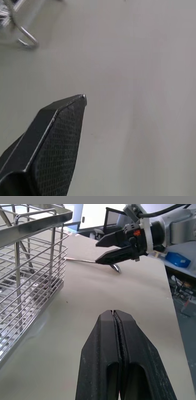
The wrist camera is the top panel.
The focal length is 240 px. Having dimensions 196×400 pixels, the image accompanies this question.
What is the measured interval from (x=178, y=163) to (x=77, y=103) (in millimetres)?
92

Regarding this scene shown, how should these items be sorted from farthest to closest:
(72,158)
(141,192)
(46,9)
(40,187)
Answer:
(46,9), (141,192), (72,158), (40,187)

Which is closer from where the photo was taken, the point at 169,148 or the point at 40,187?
the point at 40,187

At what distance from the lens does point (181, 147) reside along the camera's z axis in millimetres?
156

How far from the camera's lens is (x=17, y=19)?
0.186 metres

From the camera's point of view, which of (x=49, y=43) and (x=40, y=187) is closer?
(x=40, y=187)

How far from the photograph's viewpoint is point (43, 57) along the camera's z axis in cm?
18.7

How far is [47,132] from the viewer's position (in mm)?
71

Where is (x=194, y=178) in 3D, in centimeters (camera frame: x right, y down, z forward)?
(6.2, 5.2, 14.7)

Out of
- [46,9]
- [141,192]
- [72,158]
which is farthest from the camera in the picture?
[46,9]

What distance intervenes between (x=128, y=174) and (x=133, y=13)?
0.136m

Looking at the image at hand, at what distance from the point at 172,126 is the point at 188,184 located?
0.038m

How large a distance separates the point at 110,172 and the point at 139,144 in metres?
0.026

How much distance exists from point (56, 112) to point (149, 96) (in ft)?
0.347

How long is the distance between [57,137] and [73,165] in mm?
19

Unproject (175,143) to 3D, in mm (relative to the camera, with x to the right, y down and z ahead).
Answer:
(53, 31, 157)

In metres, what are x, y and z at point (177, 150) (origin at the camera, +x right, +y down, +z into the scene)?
(0.053, 0.035, 0.155)

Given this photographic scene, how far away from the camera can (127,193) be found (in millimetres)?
144

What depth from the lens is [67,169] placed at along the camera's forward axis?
0.082 m

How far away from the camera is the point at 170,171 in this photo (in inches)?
5.89

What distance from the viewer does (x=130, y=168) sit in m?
0.150

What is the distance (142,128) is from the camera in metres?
0.162

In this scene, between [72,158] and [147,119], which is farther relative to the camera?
[147,119]
